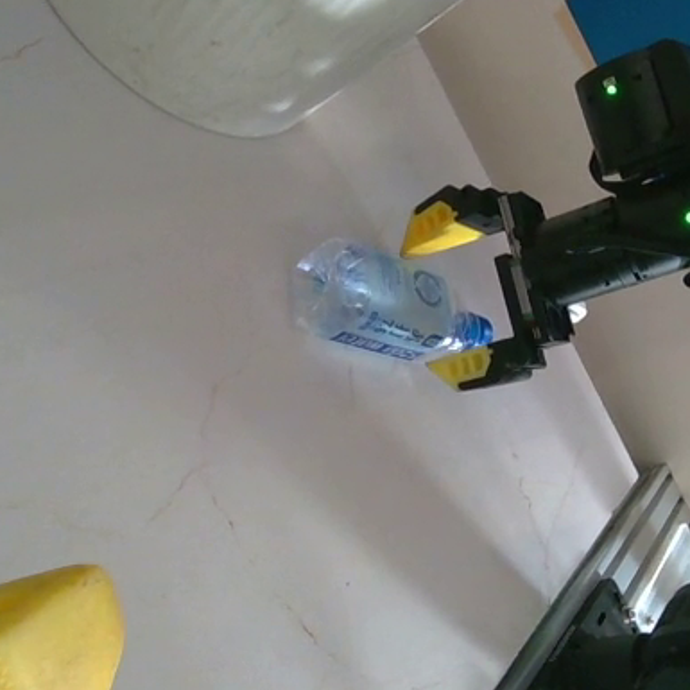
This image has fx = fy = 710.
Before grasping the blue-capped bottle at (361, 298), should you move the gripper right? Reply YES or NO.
NO
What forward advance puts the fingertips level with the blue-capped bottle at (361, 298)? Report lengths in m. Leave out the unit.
0.341
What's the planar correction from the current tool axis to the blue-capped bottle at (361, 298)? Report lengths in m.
left 0.056 and down 0.098
